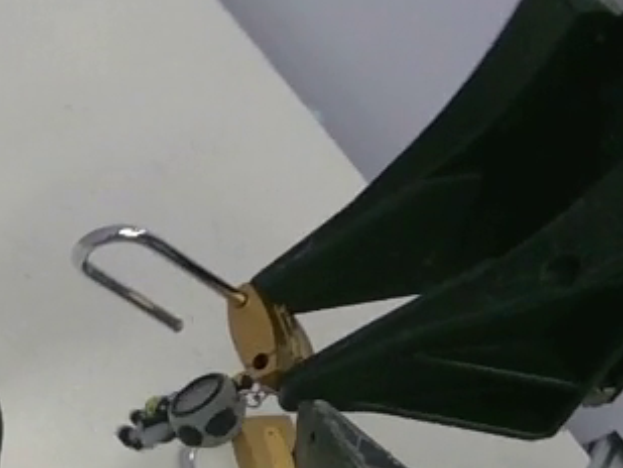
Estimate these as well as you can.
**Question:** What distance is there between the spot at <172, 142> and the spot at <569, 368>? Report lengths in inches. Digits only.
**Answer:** 21.8

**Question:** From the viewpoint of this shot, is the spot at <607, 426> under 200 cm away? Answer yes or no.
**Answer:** Yes.

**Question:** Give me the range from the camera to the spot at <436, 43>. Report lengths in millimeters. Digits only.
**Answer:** 880

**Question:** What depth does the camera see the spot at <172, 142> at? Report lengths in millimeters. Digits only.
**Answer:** 749

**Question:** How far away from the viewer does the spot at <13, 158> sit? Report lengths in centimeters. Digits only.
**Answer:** 62.4

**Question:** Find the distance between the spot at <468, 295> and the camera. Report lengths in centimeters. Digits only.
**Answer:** 22.3

